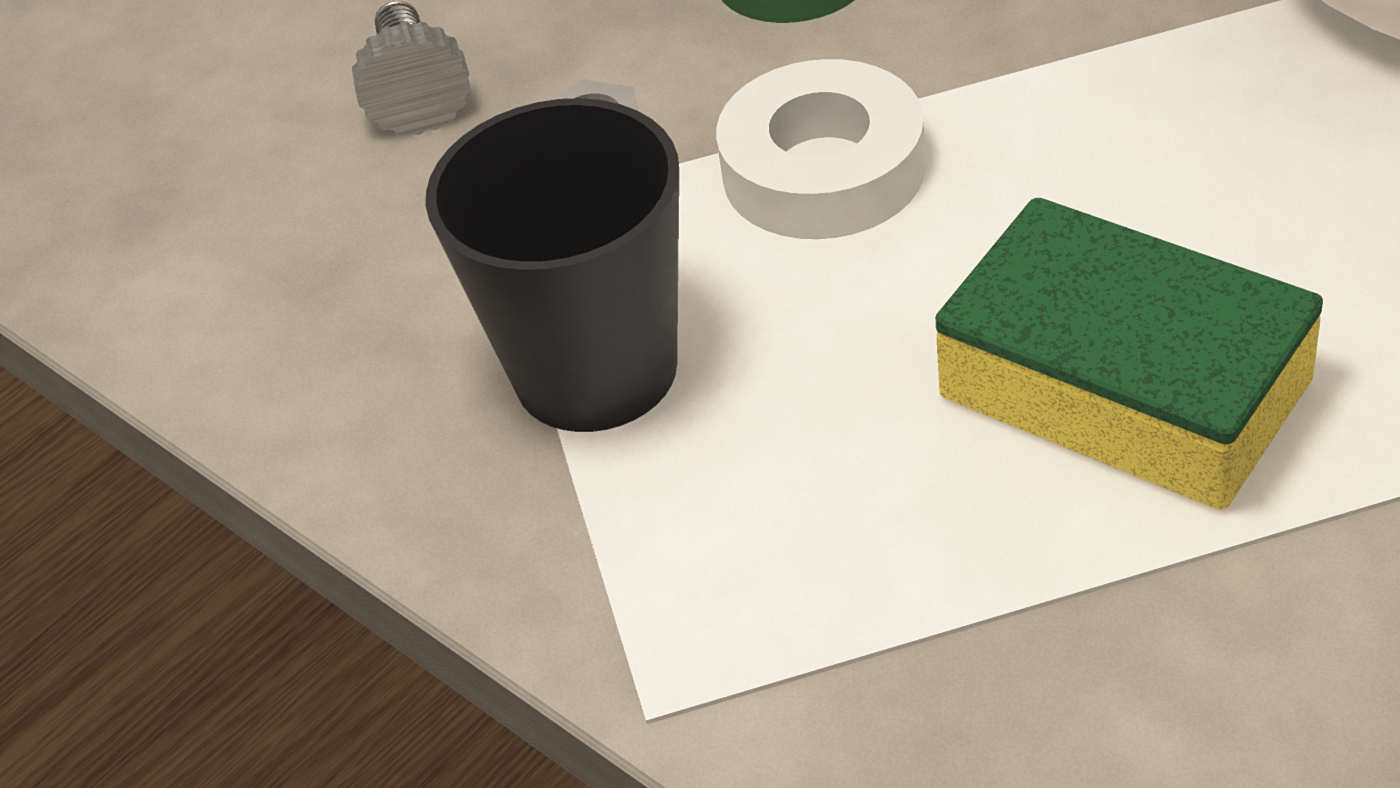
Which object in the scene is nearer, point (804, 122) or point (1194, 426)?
point (1194, 426)

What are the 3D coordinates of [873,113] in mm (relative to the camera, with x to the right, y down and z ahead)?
(55, -88, 658)

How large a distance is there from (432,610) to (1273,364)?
23.4cm

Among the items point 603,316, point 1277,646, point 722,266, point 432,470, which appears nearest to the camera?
point 1277,646

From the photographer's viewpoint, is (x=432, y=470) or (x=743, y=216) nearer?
(x=432, y=470)

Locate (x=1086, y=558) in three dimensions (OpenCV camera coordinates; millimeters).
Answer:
(102, 44, 552)

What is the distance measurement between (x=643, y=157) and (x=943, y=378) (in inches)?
4.13

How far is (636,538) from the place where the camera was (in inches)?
22.67

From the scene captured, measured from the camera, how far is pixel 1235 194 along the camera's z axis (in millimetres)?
640

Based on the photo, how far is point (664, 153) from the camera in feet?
1.874

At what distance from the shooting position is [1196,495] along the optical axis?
55.7cm

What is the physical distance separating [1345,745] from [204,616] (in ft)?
3.401

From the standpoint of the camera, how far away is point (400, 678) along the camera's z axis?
1360 mm

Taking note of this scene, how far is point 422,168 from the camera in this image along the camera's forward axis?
0.700 meters

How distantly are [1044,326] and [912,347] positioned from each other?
0.185 ft

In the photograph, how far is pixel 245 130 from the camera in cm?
72.6

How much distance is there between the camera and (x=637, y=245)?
0.551m

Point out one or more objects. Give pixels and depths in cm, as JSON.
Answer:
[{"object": "sponge", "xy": [1129, 349], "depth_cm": 55.6}]
